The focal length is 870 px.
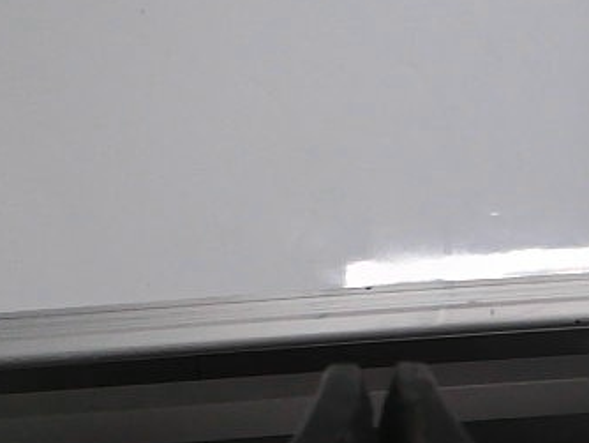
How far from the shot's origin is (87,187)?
348mm

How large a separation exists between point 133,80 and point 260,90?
0.165ft

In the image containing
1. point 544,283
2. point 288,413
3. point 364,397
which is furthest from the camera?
point 288,413

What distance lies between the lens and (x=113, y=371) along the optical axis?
1.135ft

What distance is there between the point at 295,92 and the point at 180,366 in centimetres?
11.6

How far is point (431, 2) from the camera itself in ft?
1.165

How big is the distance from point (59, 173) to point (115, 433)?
110mm

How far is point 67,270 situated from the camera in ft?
1.132

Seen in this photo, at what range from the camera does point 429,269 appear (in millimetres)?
342

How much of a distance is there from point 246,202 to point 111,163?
0.054m

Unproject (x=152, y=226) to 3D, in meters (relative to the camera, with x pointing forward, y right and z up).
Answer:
(0.346, -0.055, -0.002)

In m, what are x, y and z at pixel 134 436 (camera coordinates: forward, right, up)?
(0.376, -0.066, -0.089)

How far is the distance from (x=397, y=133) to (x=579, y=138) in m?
0.075

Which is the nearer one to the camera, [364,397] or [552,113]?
[364,397]

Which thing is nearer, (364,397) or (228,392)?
(364,397)

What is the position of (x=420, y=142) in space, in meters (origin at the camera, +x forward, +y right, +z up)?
(0.348, 0.051, 0.032)

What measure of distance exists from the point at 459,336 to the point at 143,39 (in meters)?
0.172

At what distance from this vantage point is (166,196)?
1.139 feet

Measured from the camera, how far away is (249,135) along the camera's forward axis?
0.350 metres

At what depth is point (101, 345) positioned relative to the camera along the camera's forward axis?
340 millimetres

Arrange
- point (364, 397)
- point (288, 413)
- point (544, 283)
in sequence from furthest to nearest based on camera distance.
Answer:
point (288, 413) > point (544, 283) > point (364, 397)

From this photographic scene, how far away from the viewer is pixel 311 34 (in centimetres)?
35.4
